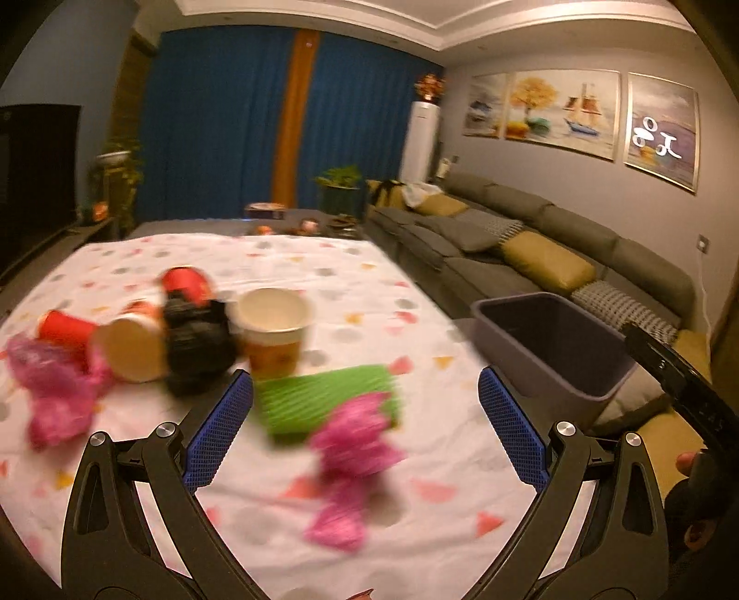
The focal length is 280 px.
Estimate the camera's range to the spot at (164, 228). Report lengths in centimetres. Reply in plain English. In camera coordinates, the spot at (164, 228) has a depth of 243.8 cm.
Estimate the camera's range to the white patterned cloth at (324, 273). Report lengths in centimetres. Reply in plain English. In camera coordinates, the white patterned cloth at (324, 273) has a depth of 50.2 cm.
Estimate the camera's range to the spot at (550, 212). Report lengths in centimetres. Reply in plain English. In camera coordinates, the spot at (550, 212) has a depth of 170.0 cm.
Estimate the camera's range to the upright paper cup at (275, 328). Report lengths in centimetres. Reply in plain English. In camera coordinates, the upright paper cup at (275, 328) has a depth of 22.6 cm.
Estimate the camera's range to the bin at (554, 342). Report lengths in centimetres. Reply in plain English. In camera coordinates, the bin at (554, 342) has a depth of 43.7 cm.
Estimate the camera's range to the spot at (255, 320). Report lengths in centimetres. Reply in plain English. In camera coordinates, the spot at (255, 320) has a depth of 22.3 cm.
